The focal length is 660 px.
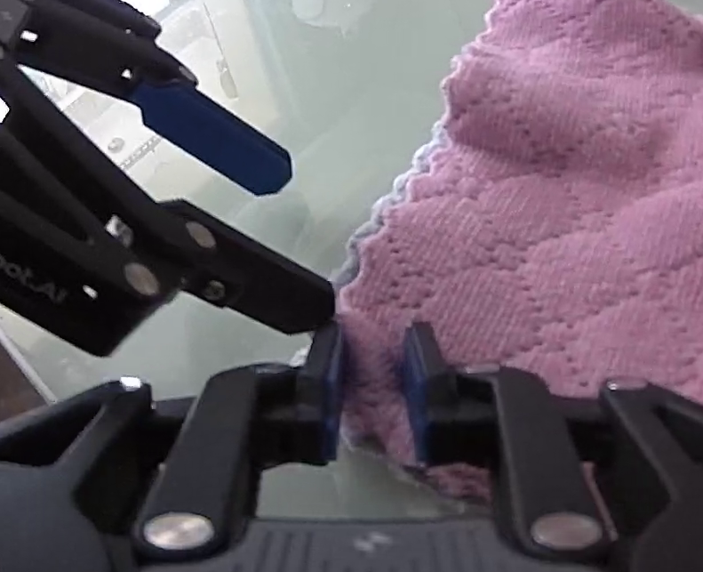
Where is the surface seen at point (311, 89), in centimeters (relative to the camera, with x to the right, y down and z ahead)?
(-1.7, -8.2, 26.7)

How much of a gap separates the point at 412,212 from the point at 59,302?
0.311 feet

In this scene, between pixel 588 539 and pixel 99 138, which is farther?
pixel 99 138

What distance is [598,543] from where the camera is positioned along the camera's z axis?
2.29 inches

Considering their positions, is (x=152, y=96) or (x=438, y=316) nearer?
(x=438, y=316)

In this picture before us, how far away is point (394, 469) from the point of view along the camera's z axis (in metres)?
0.153

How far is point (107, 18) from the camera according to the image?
19.2 cm

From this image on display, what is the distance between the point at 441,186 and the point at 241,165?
0.246ft

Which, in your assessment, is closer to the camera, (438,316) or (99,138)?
(438,316)

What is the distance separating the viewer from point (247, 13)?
31.7 cm

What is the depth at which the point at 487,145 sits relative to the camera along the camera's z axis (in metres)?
0.186

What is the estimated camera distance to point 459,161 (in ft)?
0.608

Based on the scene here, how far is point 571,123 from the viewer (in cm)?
18.6

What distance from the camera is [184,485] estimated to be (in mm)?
71

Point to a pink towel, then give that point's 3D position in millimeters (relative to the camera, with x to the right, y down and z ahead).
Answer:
(599, 203), at (70, -22, 177)

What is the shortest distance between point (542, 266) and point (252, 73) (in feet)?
0.580

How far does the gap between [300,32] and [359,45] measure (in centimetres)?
3.5

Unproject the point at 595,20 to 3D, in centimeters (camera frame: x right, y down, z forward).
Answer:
(8.5, -9.0, 20.3)
